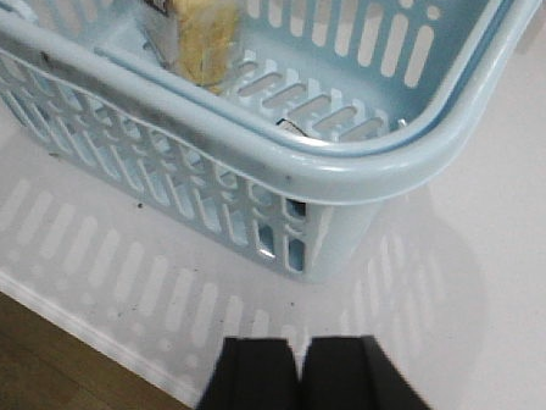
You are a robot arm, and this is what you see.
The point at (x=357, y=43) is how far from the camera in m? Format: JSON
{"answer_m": 0.432}
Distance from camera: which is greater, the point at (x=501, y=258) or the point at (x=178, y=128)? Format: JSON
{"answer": "point at (x=501, y=258)"}
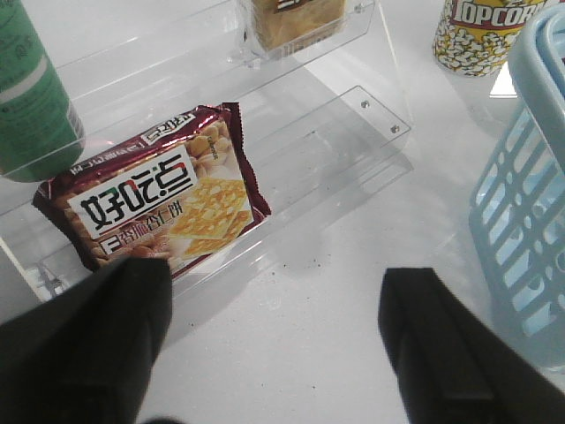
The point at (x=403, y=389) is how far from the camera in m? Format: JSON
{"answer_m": 0.091}
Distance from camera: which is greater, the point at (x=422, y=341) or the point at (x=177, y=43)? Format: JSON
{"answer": "point at (x=177, y=43)"}
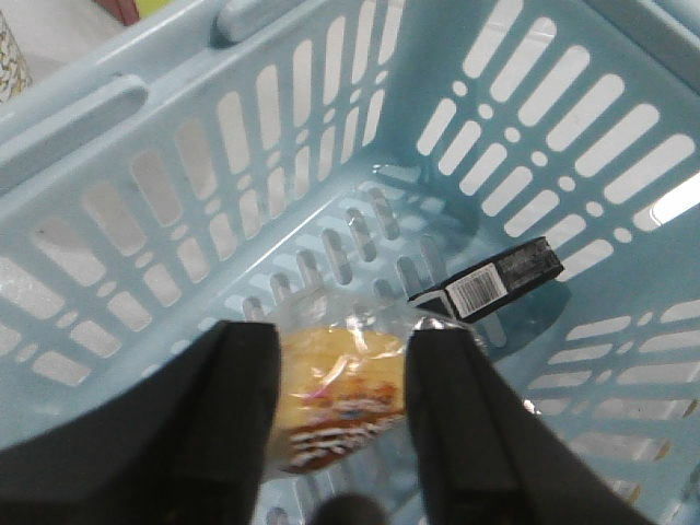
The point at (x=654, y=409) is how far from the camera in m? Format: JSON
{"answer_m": 0.196}
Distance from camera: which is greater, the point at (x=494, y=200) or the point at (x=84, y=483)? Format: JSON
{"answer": "point at (x=494, y=200)"}
